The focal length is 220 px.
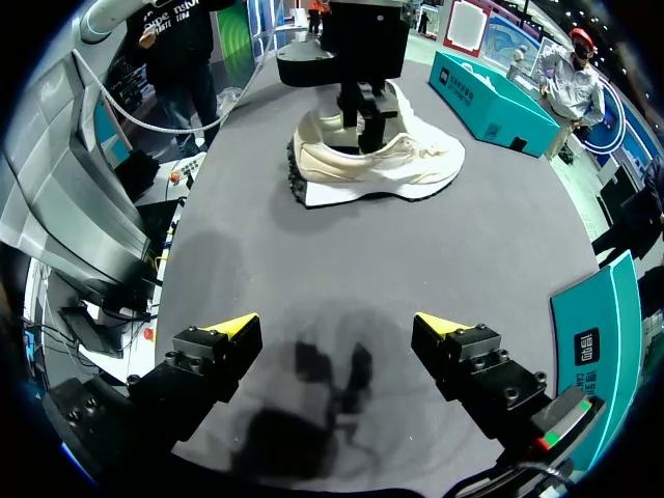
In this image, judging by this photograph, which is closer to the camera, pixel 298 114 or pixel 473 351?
pixel 473 351

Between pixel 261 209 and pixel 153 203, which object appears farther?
pixel 153 203

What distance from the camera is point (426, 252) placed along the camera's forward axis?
0.895ft

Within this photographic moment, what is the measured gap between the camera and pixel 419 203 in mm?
312

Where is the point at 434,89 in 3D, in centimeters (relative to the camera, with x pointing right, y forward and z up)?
(32.9, 56.2, 50.0)

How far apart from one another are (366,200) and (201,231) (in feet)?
0.805

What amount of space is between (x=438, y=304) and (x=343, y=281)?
0.120 metres

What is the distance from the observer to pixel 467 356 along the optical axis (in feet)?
0.202

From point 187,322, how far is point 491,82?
0.906 meters

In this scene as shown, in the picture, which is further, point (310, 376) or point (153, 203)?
point (153, 203)

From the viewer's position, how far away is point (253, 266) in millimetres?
257

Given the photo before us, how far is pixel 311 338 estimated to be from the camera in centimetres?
21.9

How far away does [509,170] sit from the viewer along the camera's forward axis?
1.241 feet

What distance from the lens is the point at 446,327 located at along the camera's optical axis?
87 millimetres

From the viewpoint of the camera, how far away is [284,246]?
0.271 meters

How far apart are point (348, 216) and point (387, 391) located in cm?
22.5

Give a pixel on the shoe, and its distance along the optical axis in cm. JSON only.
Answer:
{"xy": [415, 167], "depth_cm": 27.7}

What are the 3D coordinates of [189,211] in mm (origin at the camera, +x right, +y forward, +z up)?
(-236, 295, 44)
